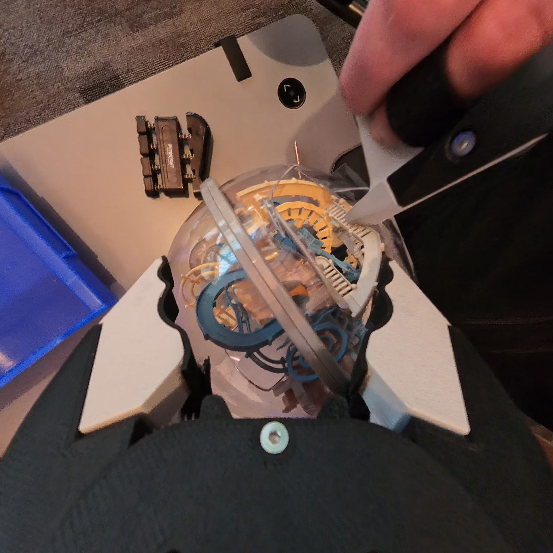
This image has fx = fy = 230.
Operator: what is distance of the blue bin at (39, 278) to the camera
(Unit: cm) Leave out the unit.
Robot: 25.9
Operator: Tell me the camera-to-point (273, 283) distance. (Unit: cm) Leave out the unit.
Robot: 10.6
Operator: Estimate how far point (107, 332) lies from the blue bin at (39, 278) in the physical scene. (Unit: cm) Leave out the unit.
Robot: 27.5
